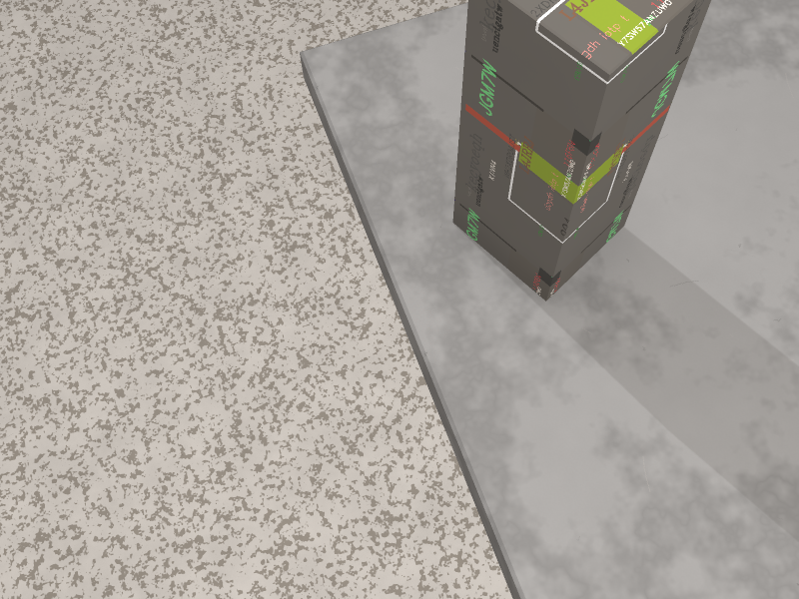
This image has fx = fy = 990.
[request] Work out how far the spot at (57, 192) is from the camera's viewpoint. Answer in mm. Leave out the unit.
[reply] 1483
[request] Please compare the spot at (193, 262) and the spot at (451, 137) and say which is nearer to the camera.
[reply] spot at (451, 137)
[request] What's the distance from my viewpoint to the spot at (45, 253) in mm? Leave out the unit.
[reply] 1439
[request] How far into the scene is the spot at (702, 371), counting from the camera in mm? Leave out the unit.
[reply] 533
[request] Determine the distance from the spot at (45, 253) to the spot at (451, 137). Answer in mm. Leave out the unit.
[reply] 1001
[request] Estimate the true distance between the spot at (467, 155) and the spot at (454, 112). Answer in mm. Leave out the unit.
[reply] 114
